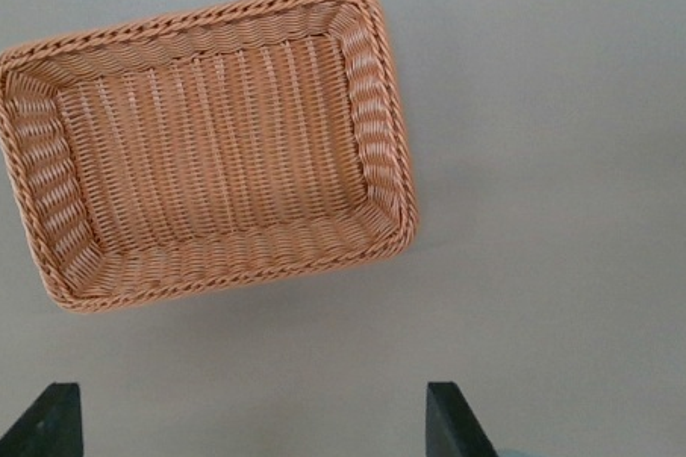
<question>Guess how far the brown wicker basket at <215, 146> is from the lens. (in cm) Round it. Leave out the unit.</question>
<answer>56</answer>
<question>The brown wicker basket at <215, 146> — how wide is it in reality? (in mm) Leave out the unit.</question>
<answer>238</answer>
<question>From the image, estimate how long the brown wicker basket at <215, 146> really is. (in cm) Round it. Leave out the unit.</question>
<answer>34</answer>
